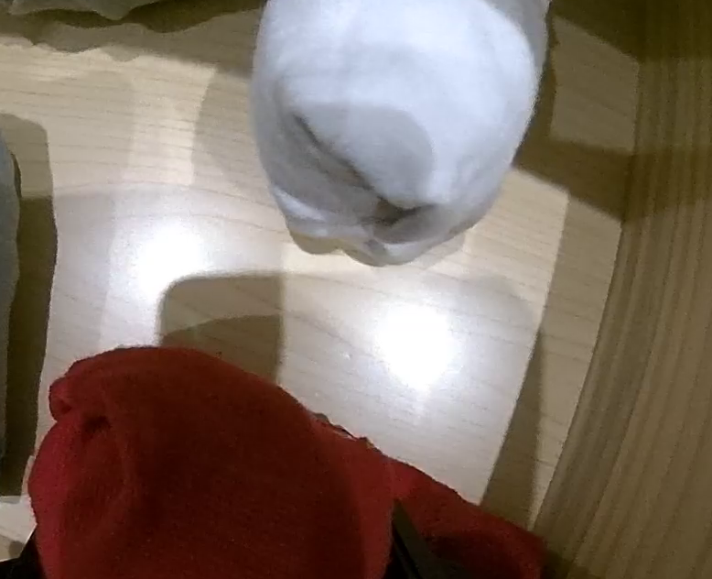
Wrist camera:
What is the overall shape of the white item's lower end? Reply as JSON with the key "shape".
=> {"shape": "rounded"}
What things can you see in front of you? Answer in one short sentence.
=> I can see a red bundle of cloth, a white bundle of cloth and parts of greyish items at the edges, on a pale wood-grain surface.
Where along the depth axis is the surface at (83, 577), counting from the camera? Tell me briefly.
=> The depth is 7.0 centimetres.
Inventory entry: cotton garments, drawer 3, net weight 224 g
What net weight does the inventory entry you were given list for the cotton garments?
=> The entry lists a net weight of 224 g.
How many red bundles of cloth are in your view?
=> Just one
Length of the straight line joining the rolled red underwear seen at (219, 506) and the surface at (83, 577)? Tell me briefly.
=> approx 2.4 centimetres
